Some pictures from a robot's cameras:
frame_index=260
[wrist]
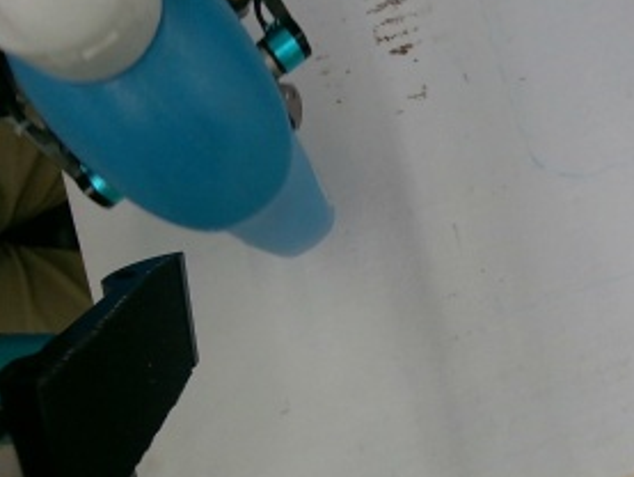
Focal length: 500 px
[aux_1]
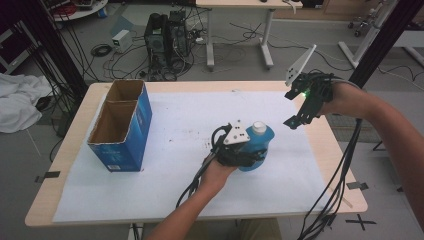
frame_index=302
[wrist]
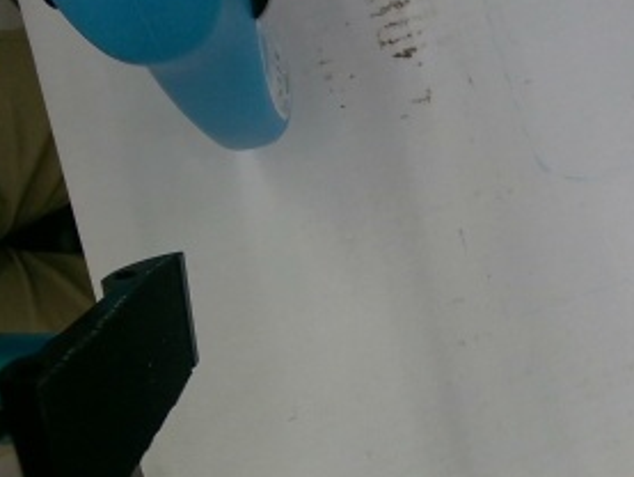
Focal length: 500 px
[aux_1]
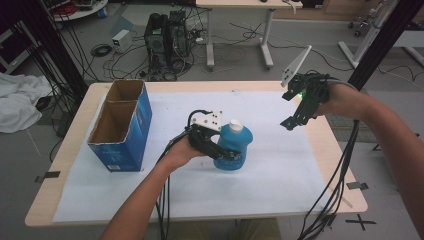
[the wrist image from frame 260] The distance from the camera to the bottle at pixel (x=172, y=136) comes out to 12 cm.
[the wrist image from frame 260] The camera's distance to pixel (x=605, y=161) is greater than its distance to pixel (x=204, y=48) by 20 cm.
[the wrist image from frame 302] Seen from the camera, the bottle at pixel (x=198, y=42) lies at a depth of 14 cm.
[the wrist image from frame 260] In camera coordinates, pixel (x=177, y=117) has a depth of 11 cm.
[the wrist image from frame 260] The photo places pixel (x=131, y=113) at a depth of 11 cm.
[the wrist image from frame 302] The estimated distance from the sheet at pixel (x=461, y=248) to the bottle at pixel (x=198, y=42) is 22 cm.
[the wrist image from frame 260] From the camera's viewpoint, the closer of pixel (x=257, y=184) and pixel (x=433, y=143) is pixel (x=257, y=184).
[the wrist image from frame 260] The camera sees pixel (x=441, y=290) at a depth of 32 cm.
